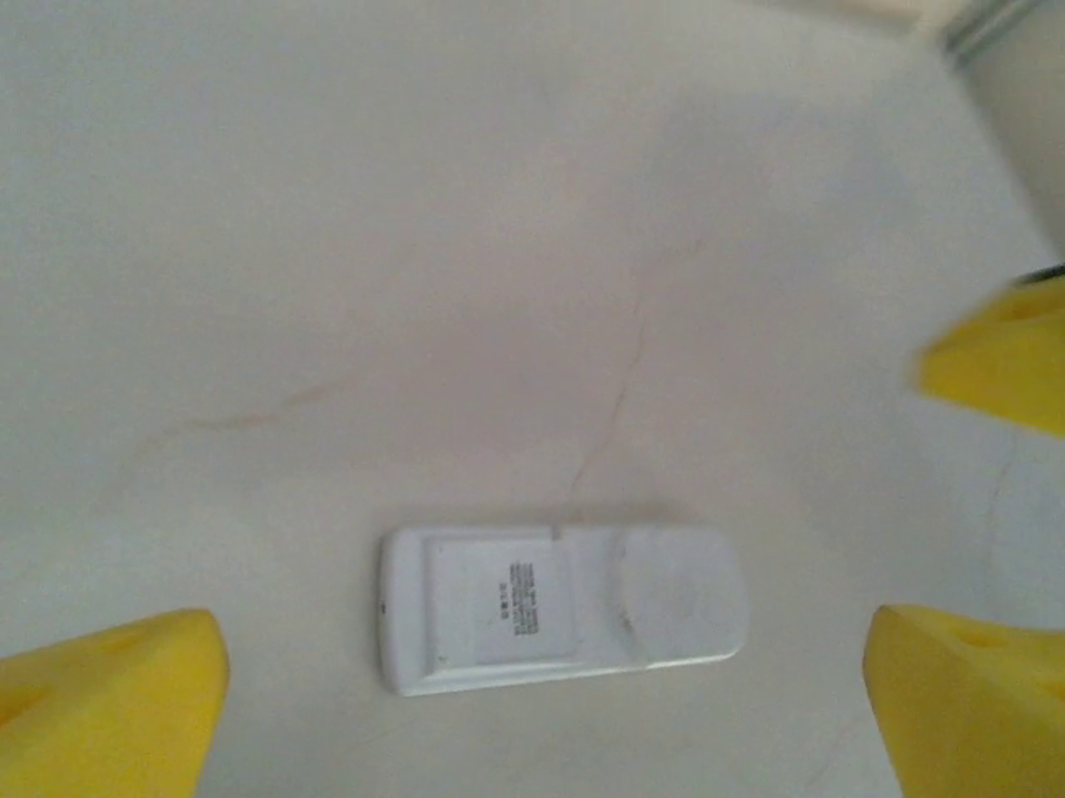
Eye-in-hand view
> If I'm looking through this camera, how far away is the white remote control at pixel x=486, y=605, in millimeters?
Somewhere near 222 mm.
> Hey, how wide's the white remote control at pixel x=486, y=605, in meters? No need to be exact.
0.05 m or so.
